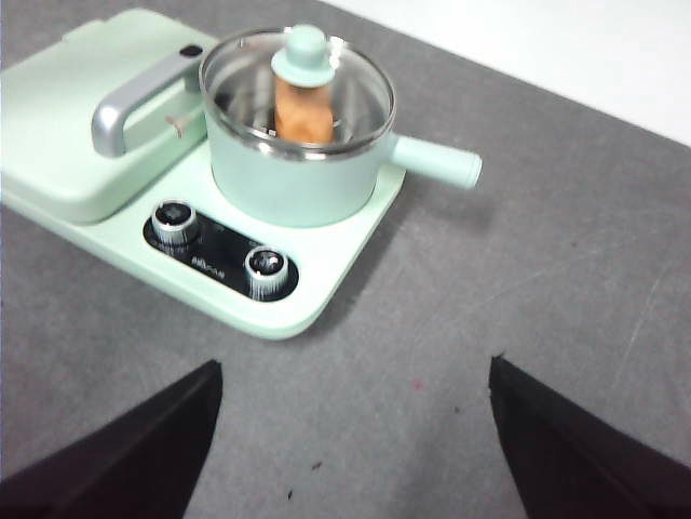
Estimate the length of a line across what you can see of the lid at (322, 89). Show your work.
Actual span ≈ 14.9 cm
Opposite edges: (207, 105), (388, 81)
Apparent span = √((388 − 207)² + (105 − 81)²) = 183 px
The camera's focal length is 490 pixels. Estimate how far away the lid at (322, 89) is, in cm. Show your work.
Distance = focal length × actual span / apparent span = 490 × 14.9 / 183 = 39.9 cm
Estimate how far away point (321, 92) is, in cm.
39.4
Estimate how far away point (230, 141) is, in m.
0.373
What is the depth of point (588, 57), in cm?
68.2
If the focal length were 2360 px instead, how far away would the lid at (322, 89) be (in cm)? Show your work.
Distance = focal length × actual span / apparent span = 2360 × 14.9 / 183 = 192.2 cm
